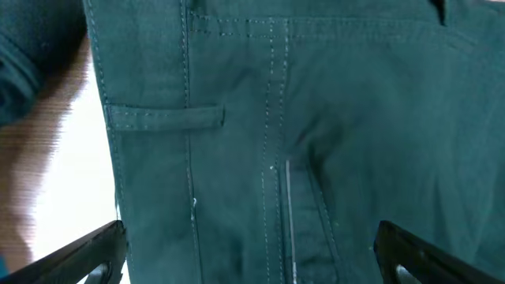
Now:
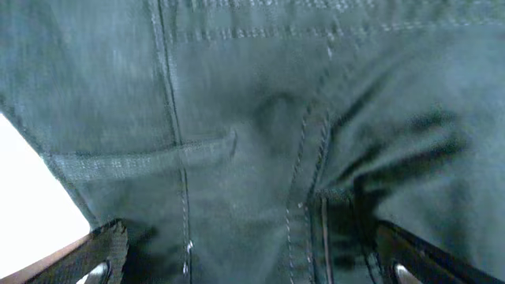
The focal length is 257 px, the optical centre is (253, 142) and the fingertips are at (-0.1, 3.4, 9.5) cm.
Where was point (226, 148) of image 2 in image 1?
[218, 116]
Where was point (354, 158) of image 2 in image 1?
[304, 126]
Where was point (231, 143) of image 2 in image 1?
[221, 112]
